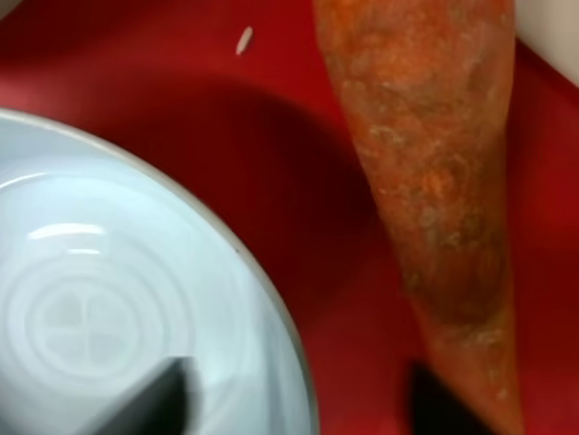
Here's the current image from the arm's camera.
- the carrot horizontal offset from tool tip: right: 2 cm
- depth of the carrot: 8 cm
